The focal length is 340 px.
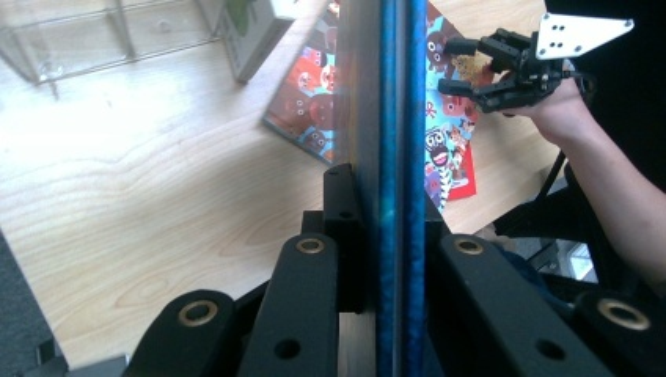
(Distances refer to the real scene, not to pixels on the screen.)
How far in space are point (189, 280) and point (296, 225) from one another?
12.0 centimetres

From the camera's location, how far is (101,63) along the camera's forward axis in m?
0.30

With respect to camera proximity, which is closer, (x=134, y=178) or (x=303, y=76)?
(x=134, y=178)

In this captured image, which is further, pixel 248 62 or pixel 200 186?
pixel 200 186

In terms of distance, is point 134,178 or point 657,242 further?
point 657,242

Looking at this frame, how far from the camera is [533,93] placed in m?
0.40

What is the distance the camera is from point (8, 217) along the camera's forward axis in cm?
27.2

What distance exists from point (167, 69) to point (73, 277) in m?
0.20

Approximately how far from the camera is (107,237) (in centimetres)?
30.1

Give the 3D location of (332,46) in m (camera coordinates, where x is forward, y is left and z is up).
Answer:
(0.383, 0.001, 0.160)

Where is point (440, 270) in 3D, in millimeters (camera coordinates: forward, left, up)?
(75, -24, -18)

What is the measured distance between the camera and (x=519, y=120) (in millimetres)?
552

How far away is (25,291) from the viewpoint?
775 millimetres

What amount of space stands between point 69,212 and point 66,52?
0.454 ft

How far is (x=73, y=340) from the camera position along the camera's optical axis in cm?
28.8

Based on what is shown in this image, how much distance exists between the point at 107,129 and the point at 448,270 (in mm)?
332

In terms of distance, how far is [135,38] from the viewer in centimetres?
31.6

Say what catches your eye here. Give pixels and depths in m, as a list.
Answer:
- blue book (388, 142): 0.070 m
